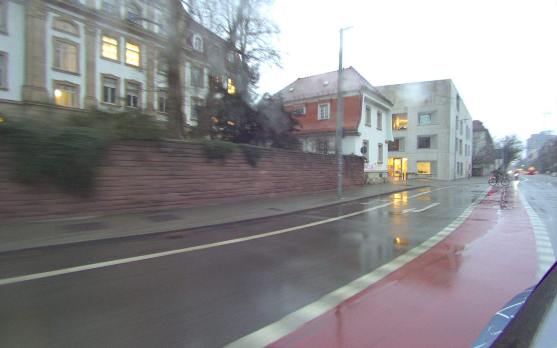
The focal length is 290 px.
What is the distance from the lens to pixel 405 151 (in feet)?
142

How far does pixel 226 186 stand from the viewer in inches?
471

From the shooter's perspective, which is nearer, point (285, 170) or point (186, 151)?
point (186, 151)

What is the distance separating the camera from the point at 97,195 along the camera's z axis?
8594 mm

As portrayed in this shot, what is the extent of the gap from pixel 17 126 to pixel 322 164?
1442cm

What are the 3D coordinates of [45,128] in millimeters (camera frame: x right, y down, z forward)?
(-6172, -1102, 7745)

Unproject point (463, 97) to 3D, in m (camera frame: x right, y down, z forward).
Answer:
(30.97, -11.61, 47.31)

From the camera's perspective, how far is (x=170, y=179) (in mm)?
10186

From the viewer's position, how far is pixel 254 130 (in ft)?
54.0

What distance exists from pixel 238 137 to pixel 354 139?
10128mm

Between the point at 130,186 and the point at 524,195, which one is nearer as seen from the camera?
the point at 130,186

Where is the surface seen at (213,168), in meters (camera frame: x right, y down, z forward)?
(-2.44, -0.07, 11.45)

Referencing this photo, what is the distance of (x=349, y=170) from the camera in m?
20.9

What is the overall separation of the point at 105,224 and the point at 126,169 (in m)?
2.14

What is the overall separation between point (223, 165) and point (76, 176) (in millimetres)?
5130

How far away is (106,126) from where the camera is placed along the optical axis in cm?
888

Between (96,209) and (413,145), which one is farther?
(413,145)

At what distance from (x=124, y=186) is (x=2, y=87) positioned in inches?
907

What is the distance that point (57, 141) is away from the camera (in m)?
7.80

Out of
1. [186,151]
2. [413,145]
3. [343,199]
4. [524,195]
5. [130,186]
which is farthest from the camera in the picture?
[413,145]

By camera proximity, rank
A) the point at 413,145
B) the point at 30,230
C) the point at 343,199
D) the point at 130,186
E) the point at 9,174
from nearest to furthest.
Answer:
the point at 30,230
the point at 9,174
the point at 130,186
the point at 343,199
the point at 413,145

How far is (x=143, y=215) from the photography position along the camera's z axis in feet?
29.0

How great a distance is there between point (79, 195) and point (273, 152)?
829 centimetres
